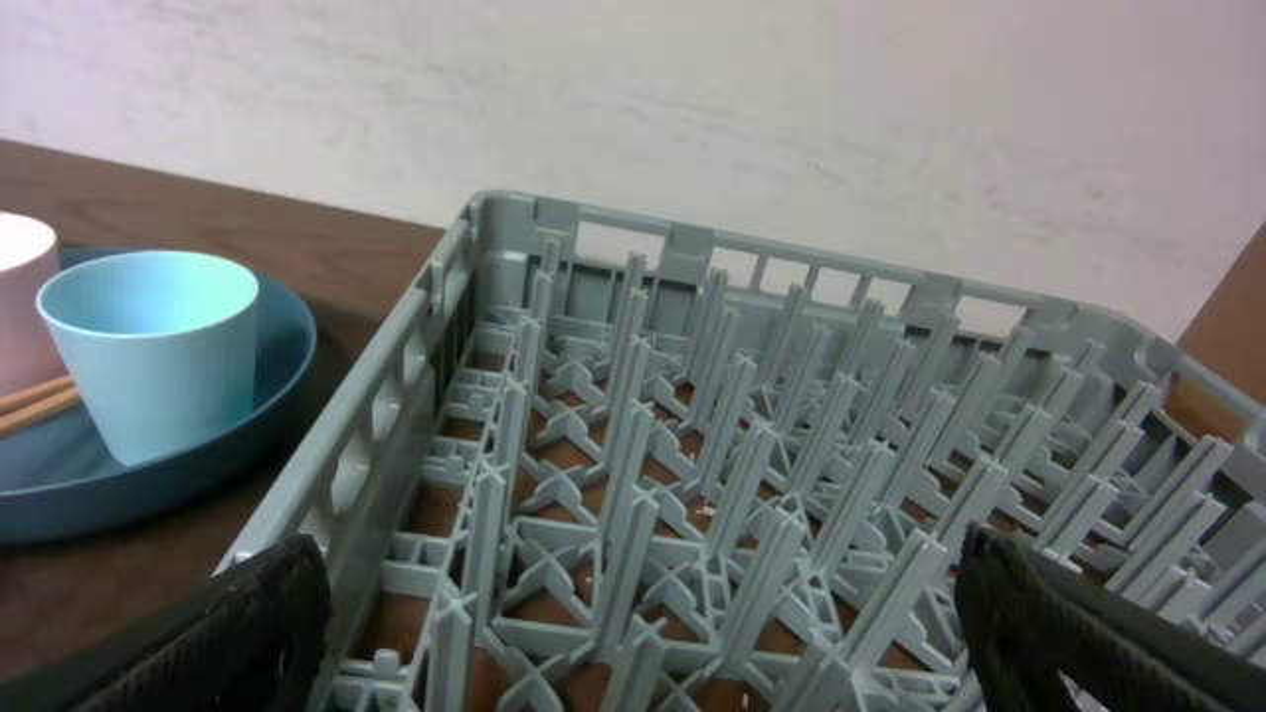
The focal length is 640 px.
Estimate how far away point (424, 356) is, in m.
0.31
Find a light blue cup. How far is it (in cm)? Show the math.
Location: (147, 313)
Opposite edges: (127, 253), (215, 434)
Size in pixels = √((215 − 127)² + (434 − 253)²) = 201 px
Actual size ≈ 9.0 cm
Distance = focal length × actual size / size in pixels = 640 × 9.0 / 201 = 28.7 cm
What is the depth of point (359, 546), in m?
0.24
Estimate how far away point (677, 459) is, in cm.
36.3
